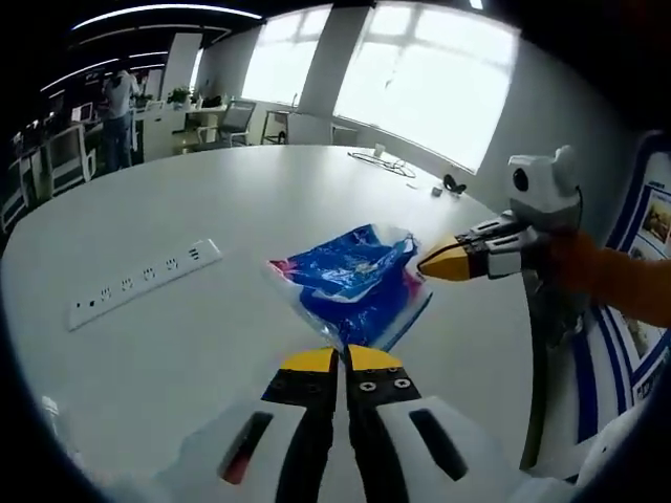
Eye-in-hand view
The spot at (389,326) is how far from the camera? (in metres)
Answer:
0.15 meters
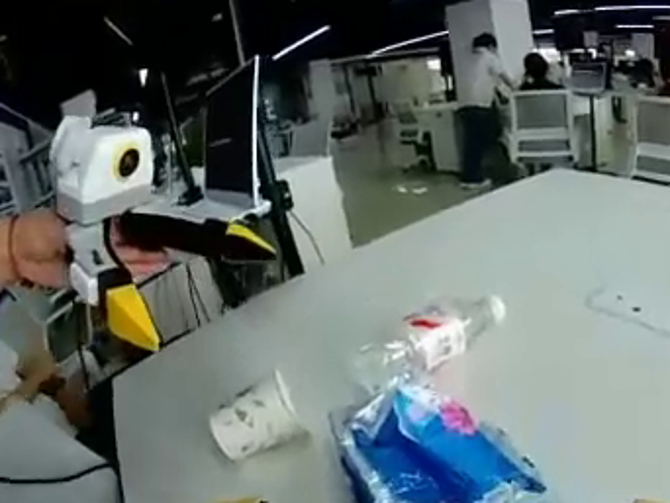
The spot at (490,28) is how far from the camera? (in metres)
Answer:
4.65 meters
